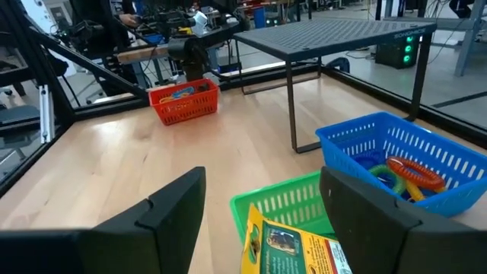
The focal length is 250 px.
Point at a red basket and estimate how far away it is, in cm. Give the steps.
Position in the image: (176, 110)
Edge pixels: (155, 109), (217, 91)
Apparent size = sqrt((217 - 155)**2 + (109 - 91)**2) = 65 px
Real size ~ 13.8 cm
Depth = focal length * real size / apparent size = 250 * 13.8 / 65 = 53.1 cm
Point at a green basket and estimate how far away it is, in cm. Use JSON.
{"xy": [288, 201], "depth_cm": 25.2}
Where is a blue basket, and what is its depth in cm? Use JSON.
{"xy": [379, 134], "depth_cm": 34.9}
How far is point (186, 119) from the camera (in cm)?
56.3
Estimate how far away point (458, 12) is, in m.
2.80
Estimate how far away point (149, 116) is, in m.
0.62
